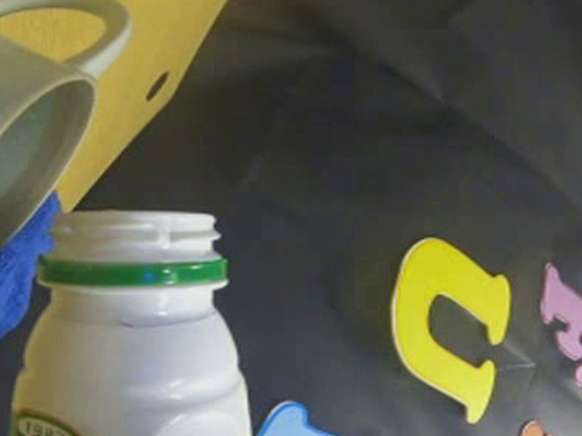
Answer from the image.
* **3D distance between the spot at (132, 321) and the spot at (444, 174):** 795 mm
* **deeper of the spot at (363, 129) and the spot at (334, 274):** the spot at (363, 129)
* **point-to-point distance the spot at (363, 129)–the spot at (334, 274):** 301 mm
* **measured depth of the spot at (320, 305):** 610 mm
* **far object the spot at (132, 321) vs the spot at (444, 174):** the spot at (444, 174)
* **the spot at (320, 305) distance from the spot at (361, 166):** 281 mm
